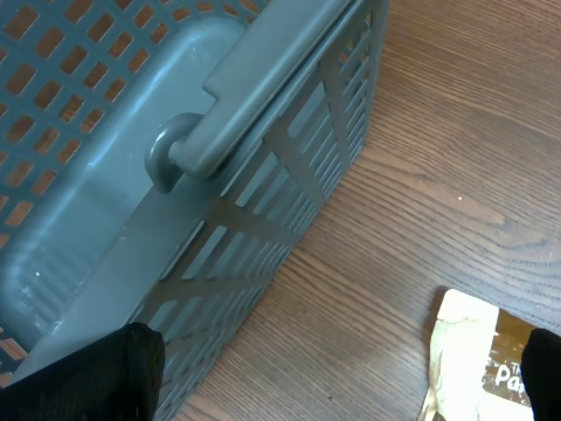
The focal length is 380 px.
Quick one: gripper-relative move to the grey plastic basket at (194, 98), all three components? In centimetres, please. Number only. Positive means right and up and forward. (-14.7, 0.5, 32.6)
